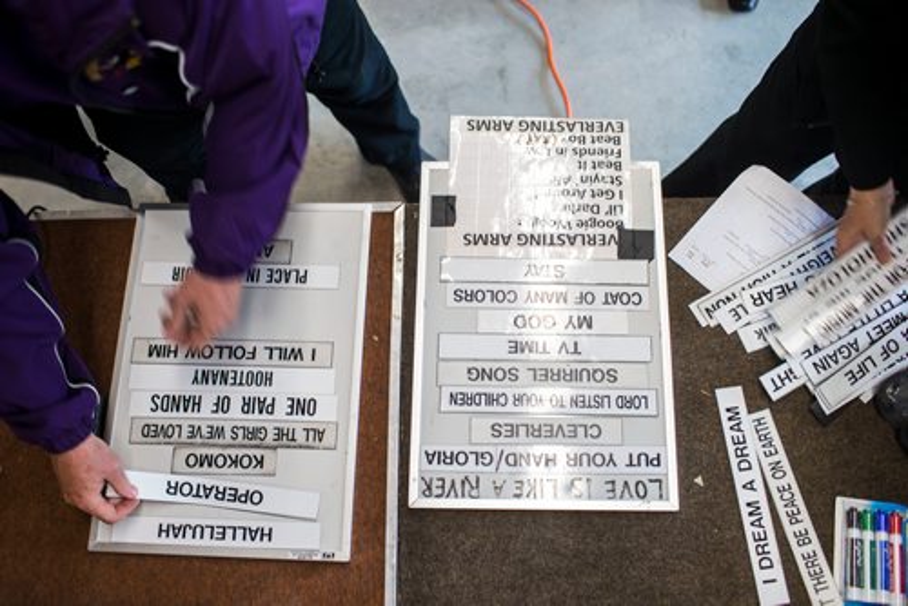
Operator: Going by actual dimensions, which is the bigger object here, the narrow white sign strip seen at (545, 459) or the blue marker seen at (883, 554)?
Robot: the narrow white sign strip
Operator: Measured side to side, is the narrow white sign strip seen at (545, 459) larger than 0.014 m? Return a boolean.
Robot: true
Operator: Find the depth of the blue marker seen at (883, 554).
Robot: 1.31 m
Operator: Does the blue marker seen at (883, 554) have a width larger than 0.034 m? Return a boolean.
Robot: false
